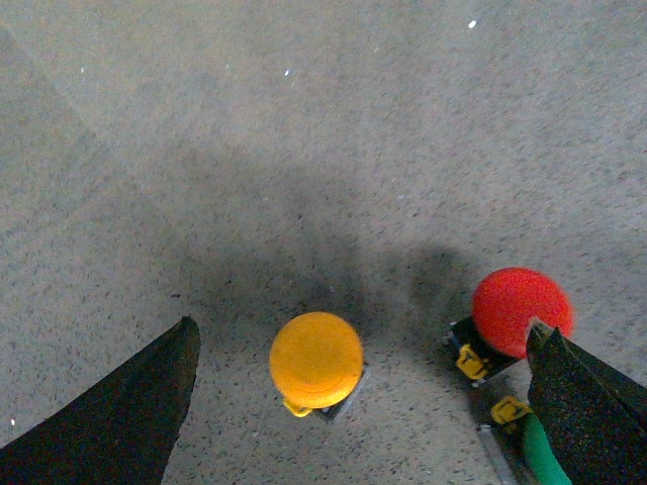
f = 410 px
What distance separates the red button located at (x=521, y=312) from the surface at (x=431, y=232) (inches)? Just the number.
4.2

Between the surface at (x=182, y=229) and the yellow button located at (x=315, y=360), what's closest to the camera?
yellow button located at (x=315, y=360)

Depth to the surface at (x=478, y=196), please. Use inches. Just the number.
10.8

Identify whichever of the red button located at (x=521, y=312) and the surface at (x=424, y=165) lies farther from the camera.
surface at (x=424, y=165)

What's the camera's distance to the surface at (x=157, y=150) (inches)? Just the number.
13.4

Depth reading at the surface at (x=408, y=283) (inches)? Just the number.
9.7

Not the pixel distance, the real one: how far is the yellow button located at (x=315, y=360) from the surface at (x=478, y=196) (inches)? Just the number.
7.2

